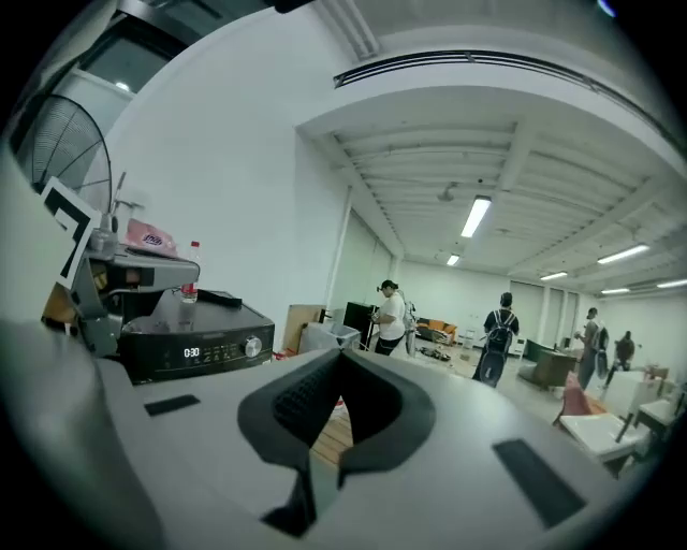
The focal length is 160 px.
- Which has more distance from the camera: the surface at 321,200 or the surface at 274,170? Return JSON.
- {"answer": "surface at 321,200"}
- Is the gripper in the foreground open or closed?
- The gripper appears to be open, with a gap visible between its dark fingers.
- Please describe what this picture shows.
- A wide-angle view from a gripper shows a large white room with several people standing in the background, a black appliance with a lit display on the left, and various furniture and equipment around the room.
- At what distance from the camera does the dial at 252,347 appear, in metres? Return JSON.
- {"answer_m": 0.42}
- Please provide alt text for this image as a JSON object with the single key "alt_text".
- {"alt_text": "Fisheye view over a gripper in a bright white room, with a black appliance and a fan on the left and people in the background."}
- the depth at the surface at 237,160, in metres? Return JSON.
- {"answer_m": 0.88}
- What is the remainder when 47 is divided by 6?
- The remainder is 5.
